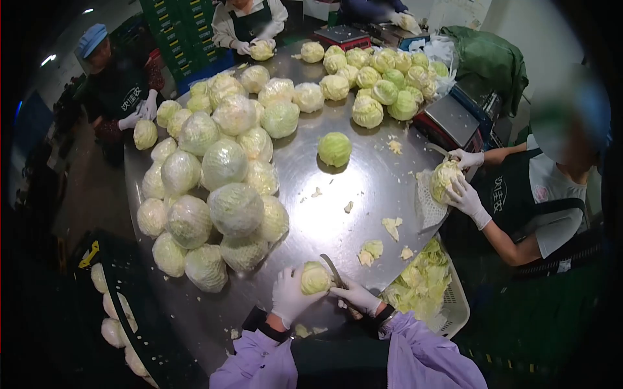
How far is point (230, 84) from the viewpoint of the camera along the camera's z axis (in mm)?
563

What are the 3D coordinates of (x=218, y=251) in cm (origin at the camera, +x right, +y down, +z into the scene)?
(-25.2, 15.8, 46.5)

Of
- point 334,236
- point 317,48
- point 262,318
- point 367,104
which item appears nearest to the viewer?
point 262,318

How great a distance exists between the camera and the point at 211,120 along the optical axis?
1.641 ft

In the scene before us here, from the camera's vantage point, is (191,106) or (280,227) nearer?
(280,227)

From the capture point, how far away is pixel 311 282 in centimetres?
44.0

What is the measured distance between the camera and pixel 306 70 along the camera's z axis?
3.116 ft

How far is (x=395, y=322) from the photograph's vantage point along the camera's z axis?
35.4cm

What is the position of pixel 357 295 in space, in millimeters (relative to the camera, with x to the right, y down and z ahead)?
(105, 251, 428)

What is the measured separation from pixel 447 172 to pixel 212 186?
2.281 feet

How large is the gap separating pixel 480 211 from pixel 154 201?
105.9 cm

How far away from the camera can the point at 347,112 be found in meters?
0.78

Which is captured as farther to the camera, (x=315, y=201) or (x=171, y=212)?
(x=315, y=201)

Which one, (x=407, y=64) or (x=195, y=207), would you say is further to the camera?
(x=407, y=64)

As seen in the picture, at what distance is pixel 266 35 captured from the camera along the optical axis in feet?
2.80

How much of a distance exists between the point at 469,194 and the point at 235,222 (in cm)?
67.0

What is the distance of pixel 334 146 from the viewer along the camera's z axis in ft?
1.94

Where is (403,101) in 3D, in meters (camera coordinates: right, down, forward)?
(0.348, -0.351, 0.661)

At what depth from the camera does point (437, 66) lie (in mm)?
856

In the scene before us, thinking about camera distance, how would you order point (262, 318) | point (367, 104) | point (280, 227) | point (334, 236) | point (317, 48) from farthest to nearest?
point (317, 48), point (367, 104), point (334, 236), point (280, 227), point (262, 318)

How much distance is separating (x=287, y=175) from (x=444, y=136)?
0.64 meters

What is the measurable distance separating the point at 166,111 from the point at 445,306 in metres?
1.70

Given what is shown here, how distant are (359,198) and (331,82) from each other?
46.5 centimetres
